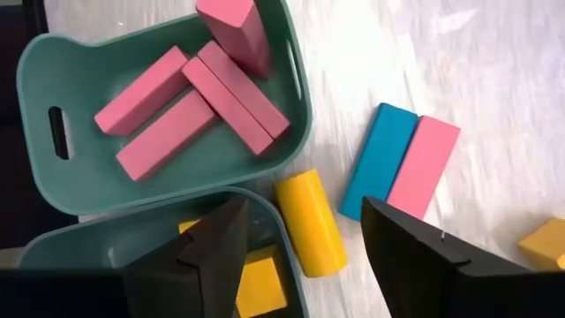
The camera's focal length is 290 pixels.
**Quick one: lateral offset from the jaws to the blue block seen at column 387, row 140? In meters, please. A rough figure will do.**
0.05 m right, approximately.

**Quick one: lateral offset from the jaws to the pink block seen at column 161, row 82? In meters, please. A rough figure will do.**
0.09 m left, approximately.

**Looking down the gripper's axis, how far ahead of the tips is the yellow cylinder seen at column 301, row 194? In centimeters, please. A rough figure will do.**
About 6 cm along the axis.

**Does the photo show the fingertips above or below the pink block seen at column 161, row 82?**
In the photo, the fingertips are below the pink block seen at column 161, row 82.

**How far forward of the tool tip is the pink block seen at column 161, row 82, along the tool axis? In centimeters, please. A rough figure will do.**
Approx. 9 cm.

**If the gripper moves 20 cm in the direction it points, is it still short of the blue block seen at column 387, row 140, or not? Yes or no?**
No.

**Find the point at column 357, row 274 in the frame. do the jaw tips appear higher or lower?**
The jaw tips are higher in the frame.

